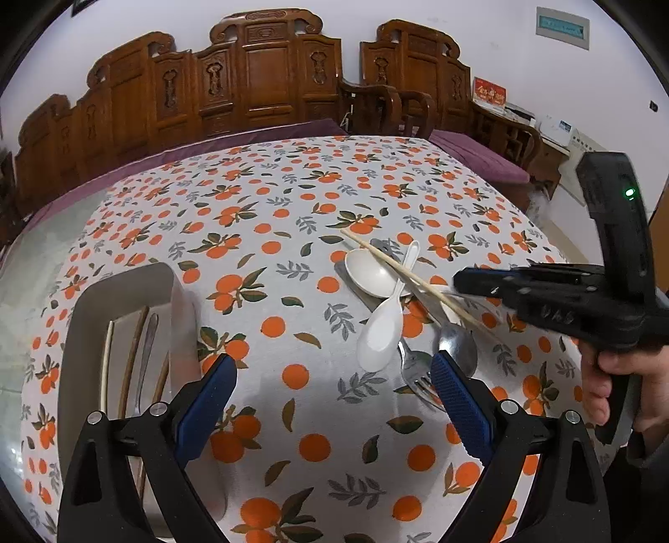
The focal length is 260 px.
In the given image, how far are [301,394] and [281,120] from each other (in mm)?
1189

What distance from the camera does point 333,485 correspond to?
0.133 meters

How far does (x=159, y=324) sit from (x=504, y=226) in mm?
485

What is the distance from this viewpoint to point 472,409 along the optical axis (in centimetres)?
7.2

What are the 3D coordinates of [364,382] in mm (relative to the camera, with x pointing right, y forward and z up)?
(24, 186, -75)

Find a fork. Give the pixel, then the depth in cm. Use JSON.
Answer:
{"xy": [414, 370], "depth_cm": 19.3}

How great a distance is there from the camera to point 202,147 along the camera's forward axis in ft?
2.779

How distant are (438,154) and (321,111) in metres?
0.755

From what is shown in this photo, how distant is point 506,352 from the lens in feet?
0.660

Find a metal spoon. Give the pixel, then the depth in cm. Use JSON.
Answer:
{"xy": [458, 348], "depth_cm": 20.3}

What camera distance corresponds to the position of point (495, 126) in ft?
3.214

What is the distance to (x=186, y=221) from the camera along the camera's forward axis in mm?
312

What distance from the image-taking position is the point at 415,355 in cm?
20.1

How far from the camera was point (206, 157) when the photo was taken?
0.481 m

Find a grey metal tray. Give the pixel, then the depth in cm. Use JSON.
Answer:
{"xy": [121, 287], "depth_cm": 18.2}

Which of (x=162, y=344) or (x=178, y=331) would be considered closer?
(x=178, y=331)

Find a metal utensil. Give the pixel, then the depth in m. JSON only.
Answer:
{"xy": [146, 355], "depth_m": 0.180}

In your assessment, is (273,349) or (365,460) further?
(273,349)

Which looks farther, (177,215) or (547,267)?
(177,215)

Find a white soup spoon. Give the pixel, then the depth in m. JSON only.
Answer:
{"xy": [370, 273], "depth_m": 0.235}

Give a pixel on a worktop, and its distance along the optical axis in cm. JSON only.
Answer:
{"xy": [267, 196], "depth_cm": 35.4}

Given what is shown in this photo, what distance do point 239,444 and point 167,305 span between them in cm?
15.0

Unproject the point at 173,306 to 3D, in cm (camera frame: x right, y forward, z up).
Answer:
(-11.5, 15.8, -1.6)
